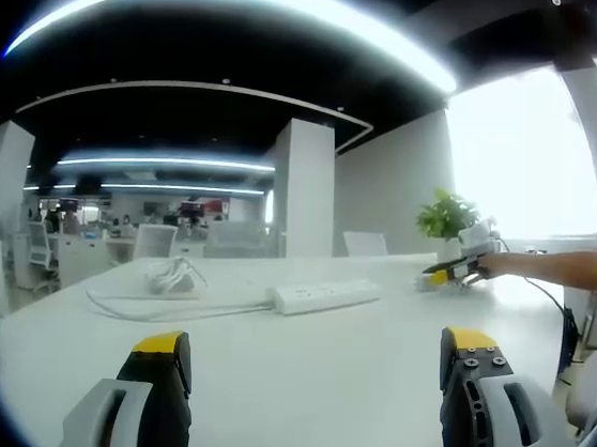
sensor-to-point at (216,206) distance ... 5.08 m
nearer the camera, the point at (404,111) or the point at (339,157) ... The point at (404,111)
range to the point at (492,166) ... 1.68 m
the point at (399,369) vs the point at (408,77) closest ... The point at (399,369)
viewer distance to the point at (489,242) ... 0.38 m
